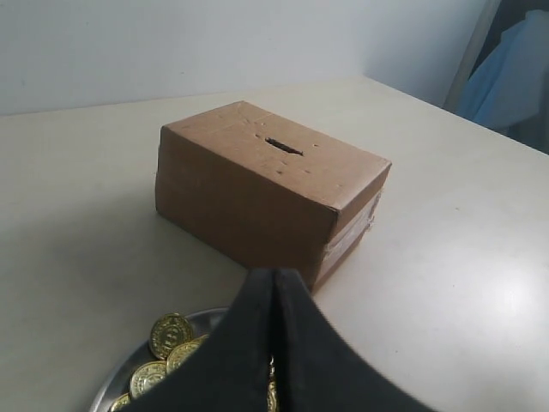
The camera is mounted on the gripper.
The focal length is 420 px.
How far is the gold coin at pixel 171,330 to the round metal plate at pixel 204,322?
That's roughly 2.9 centimetres.
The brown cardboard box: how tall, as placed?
I'd say 10.6 centimetres.
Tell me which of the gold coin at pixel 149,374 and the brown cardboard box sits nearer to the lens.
The gold coin, it seems.
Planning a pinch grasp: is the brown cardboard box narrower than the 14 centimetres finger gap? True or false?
false
